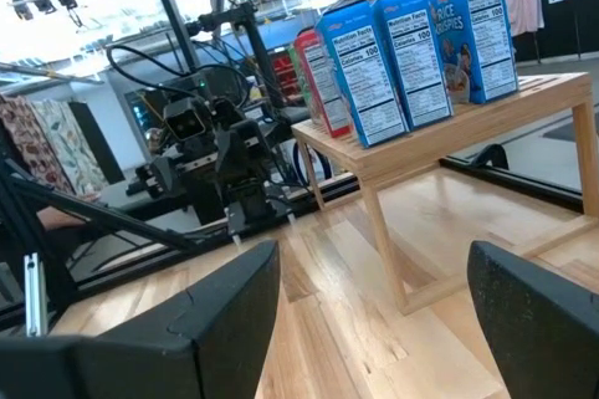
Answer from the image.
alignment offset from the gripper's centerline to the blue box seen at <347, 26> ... left: 0.2 cm and up: 6.8 cm
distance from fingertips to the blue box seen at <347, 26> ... 28.8 cm
